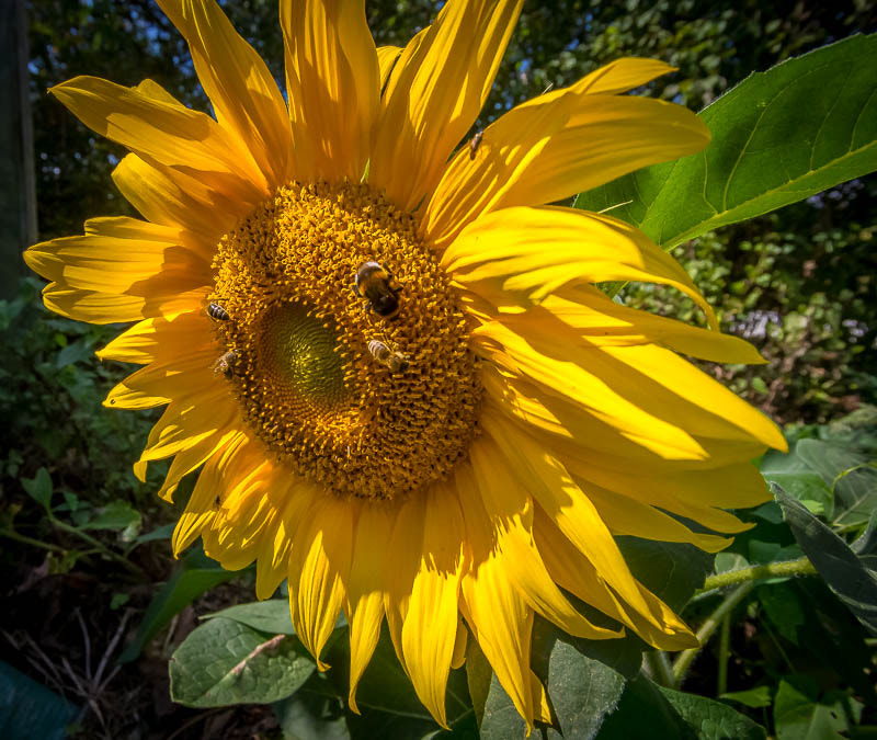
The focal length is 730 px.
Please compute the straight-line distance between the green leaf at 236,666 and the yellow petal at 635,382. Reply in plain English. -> Around 0.214m.
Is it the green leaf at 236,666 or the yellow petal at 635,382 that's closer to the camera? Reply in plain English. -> Going with the yellow petal.
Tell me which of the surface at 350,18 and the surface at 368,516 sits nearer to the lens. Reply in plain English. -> Looks like the surface at 350,18.
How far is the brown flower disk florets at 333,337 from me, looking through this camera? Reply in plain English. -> Around 0.246m.
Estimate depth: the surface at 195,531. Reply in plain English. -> Its depth is about 0.285m.
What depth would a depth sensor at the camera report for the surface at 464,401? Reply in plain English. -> I'd say 0.229m.
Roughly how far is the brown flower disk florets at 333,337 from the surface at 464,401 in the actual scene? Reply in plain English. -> About 0.051m, straight-line.
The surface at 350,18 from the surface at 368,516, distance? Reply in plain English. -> About 0.161m apart.
